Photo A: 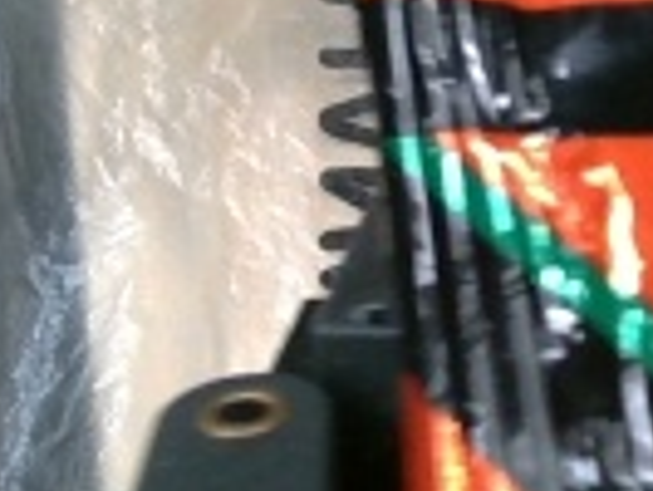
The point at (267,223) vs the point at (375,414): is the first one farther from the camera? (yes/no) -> Yes
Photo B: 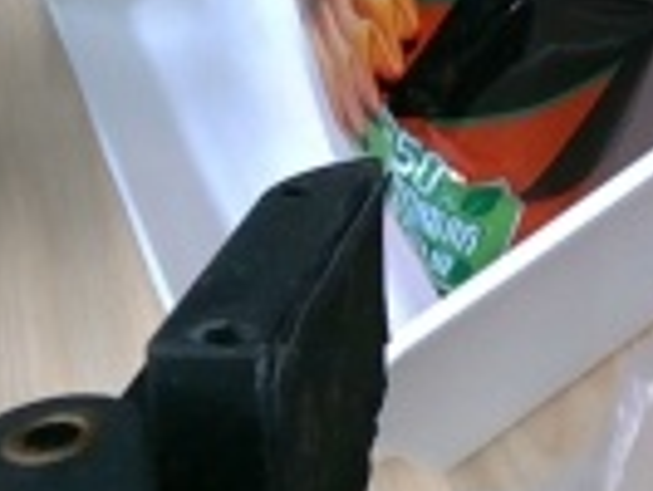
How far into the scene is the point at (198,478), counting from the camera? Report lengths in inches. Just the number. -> 2.9
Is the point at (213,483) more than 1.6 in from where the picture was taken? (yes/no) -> Yes
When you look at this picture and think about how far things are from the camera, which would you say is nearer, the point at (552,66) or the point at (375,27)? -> point at (552,66)
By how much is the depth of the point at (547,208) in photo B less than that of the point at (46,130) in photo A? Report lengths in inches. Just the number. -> 1.9
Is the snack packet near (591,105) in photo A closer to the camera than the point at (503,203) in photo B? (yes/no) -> Yes
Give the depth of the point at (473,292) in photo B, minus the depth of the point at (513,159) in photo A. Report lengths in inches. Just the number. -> 5.6
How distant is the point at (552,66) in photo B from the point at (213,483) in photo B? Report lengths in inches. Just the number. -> 6.7
